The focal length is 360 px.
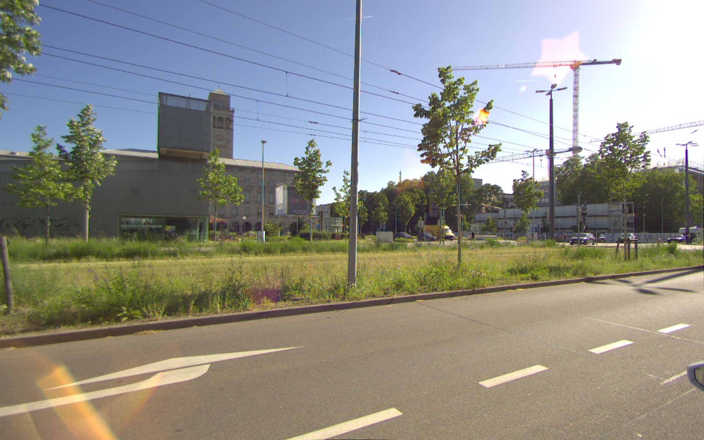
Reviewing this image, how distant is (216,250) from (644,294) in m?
14.4

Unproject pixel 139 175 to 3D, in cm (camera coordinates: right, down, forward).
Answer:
(-1925, -408, 3221)

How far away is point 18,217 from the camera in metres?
28.4

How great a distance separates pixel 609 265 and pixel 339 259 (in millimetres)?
9353

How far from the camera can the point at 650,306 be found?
23.1 ft

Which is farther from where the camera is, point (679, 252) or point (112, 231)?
point (112, 231)

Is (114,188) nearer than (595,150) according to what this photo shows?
No

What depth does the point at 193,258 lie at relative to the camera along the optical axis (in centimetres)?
1301

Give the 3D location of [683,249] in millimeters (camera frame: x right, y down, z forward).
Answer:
(15814, 1248, 17361)

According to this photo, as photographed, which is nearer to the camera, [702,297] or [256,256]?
[702,297]

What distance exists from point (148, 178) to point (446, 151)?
101 feet

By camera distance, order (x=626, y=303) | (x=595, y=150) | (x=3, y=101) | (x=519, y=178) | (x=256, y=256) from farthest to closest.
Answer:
(x=519, y=178), (x=595, y=150), (x=256, y=256), (x=626, y=303), (x=3, y=101)

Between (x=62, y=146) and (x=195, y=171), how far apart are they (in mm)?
20633

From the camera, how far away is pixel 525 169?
101 feet

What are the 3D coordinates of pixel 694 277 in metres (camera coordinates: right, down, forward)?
(10.64, 1.64, 11.32)

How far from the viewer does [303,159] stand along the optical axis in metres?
19.7

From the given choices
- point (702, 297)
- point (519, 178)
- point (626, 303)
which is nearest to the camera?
point (626, 303)

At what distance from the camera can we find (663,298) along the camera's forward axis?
7.90 m

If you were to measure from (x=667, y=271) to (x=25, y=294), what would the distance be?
17.4 meters

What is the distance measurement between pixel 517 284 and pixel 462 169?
3470mm

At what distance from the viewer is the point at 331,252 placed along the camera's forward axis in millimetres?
16937

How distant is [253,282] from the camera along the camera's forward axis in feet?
26.3

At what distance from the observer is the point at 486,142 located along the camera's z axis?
1084 centimetres
